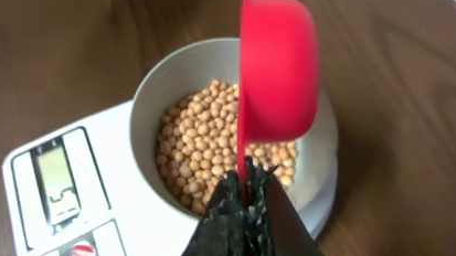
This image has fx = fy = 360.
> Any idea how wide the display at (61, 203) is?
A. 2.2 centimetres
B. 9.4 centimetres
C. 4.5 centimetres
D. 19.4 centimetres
A. 2.2 centimetres
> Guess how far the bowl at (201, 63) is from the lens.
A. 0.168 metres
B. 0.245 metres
B. 0.245 metres
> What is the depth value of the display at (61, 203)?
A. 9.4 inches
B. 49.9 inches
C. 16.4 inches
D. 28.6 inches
A. 9.4 inches
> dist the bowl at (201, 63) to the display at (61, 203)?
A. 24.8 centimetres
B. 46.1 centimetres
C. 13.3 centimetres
C. 13.3 centimetres
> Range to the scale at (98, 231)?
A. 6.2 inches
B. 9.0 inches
B. 9.0 inches
